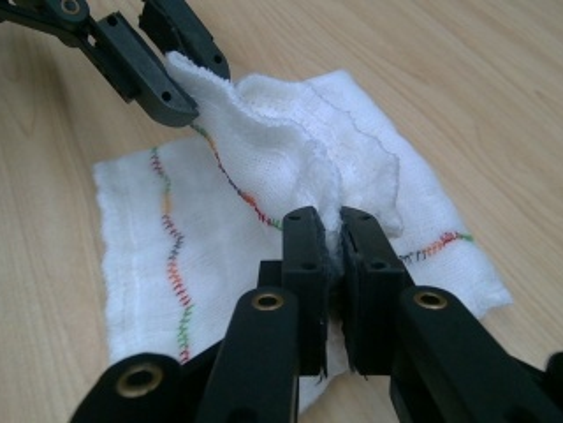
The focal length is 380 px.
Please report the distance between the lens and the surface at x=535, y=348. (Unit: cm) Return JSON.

{"value_cm": 15.8}

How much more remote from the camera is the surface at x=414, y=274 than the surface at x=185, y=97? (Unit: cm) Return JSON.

{"value_cm": 3.4}

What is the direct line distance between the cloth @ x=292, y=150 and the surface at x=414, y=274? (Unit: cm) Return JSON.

{"value_cm": 9.5}

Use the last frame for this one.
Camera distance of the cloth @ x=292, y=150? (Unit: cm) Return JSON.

{"value_cm": 10.2}

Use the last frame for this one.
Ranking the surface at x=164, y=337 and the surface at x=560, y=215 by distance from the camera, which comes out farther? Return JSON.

{"value": "surface at x=560, y=215"}

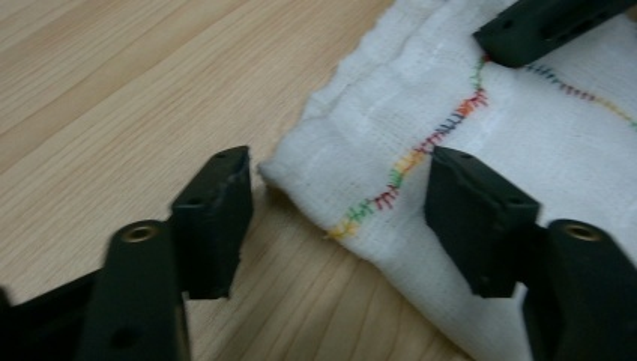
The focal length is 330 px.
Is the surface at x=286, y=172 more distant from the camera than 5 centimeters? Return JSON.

{"value": true}

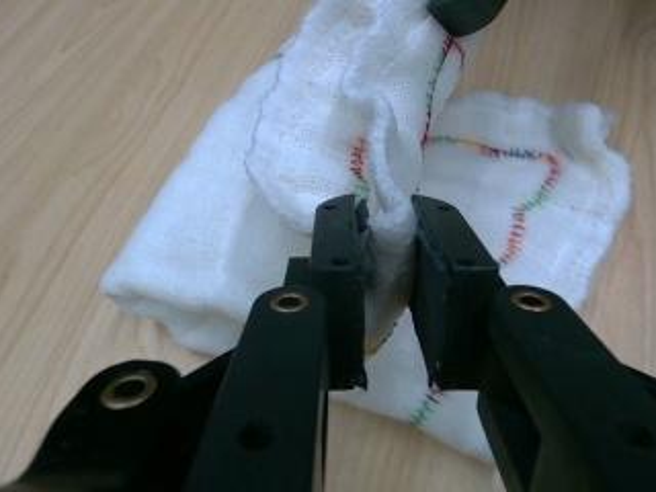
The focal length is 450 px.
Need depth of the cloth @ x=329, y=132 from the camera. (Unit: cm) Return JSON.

{"value_cm": 10.8}

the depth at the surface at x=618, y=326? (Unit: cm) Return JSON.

{"value_cm": 14.3}

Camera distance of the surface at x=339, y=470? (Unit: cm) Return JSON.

{"value_cm": 13.6}

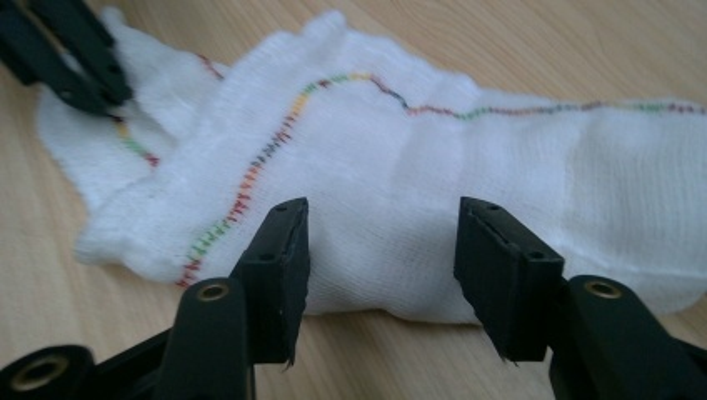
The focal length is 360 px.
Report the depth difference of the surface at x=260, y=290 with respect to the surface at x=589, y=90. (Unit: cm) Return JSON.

{"value_cm": -11.4}

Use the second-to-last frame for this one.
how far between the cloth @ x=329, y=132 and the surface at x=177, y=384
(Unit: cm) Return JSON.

{"value_cm": 6.9}

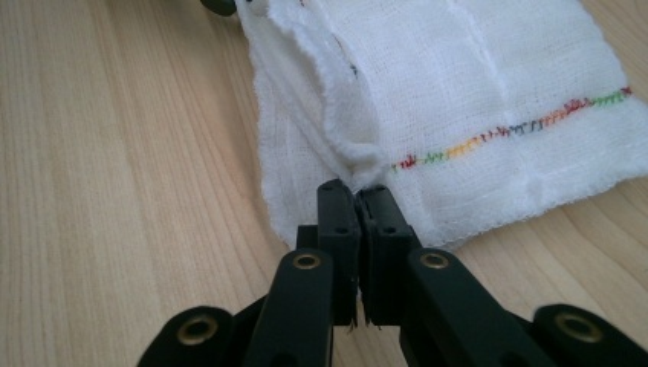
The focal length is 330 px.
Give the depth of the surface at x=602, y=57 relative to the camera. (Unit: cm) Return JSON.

{"value_cm": 12.4}

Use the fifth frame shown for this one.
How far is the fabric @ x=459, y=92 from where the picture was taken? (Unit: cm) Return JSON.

{"value_cm": 12.5}

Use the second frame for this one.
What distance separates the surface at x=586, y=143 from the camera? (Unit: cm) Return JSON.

{"value_cm": 10.4}

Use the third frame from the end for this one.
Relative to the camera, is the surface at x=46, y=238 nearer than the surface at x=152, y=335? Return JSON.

{"value": false}

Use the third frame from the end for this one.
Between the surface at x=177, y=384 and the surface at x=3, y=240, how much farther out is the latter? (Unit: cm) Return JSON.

{"value_cm": 13.5}

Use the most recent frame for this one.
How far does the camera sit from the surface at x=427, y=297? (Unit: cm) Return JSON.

{"value_cm": 6.0}

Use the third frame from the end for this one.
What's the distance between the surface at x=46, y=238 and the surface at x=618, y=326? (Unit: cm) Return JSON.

{"value_cm": 22.5}

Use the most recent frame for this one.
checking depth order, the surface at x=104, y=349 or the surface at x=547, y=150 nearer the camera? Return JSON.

{"value": "surface at x=104, y=349"}

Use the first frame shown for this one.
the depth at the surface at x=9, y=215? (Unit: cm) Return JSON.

{"value_cm": 18.4}

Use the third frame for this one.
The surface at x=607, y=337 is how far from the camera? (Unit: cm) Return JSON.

{"value_cm": 14.2}

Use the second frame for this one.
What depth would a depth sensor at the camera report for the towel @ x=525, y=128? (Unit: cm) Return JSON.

{"value_cm": 10.6}

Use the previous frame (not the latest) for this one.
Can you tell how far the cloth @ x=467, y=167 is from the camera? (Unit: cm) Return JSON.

{"value_cm": 11.5}

